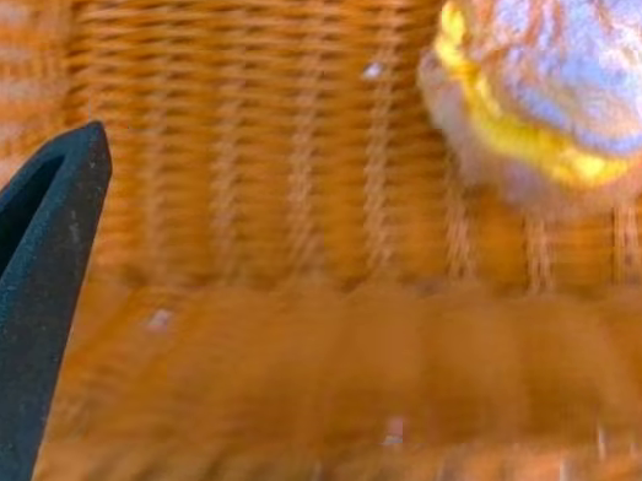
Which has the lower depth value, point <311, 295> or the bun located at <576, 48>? bun located at <576, 48>
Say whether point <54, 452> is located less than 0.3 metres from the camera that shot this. yes
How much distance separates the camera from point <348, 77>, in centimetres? 25
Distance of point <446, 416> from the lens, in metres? 0.18
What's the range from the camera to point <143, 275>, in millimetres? 262
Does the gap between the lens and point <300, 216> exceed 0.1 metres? yes
